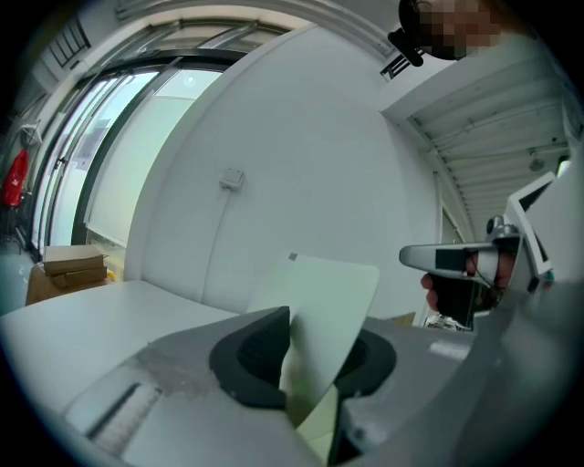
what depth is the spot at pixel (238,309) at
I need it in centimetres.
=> 50.4 cm
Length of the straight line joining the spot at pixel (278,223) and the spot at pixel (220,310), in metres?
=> 0.412 m
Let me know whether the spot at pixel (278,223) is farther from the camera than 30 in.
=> No
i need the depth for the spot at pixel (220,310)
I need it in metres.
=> 0.433 m
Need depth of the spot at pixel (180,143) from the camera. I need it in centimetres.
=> 41.5 cm
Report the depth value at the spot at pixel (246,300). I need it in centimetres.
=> 51.8 cm
